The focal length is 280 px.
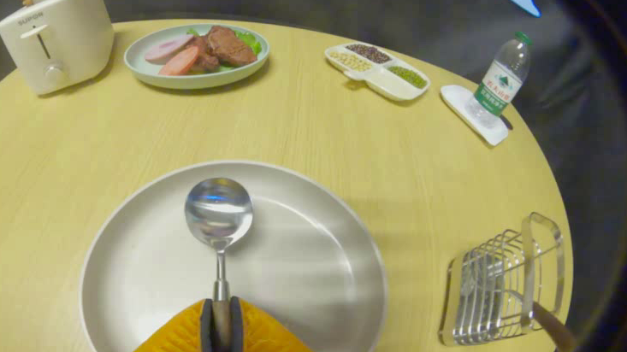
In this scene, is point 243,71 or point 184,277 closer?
point 184,277

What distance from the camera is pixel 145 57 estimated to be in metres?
0.341

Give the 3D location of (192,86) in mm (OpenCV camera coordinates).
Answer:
(-134, -126, 296)

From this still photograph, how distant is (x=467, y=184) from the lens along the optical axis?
1.076 feet

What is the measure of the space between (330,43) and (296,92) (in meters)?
0.250

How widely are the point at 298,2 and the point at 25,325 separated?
0.803 metres

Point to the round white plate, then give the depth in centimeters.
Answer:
(324,257), 20.8 centimeters

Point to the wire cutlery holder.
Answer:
[499,283]

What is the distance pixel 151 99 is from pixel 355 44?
0.404 m

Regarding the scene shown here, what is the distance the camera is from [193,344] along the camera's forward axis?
0.081m

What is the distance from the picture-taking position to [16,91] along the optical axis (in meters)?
0.254

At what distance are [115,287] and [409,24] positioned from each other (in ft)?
2.568

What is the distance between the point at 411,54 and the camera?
0.644 m

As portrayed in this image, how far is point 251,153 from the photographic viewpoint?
27.0cm

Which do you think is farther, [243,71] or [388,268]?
[243,71]

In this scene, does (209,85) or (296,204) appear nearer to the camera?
(296,204)

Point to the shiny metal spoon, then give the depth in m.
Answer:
(220, 216), 0.169 m

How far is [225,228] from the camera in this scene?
0.168 m

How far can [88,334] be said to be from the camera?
0.336ft

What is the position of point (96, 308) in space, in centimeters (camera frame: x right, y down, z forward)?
(-13.6, 10.1, 12.3)
